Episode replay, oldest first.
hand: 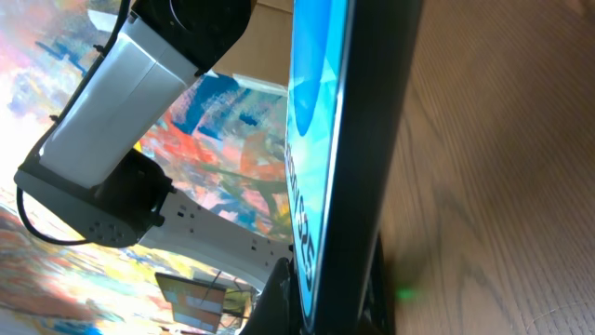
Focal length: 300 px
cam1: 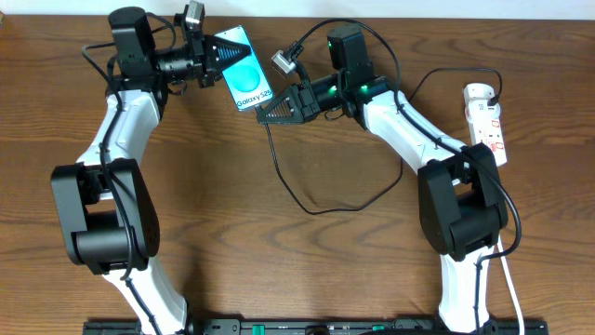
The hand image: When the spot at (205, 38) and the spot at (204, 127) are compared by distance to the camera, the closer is the spot at (205, 38).
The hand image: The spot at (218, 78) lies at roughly 34 inches from the camera.
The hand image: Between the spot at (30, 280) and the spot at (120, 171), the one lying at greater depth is the spot at (30, 280).
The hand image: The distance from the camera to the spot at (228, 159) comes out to 44 inches.
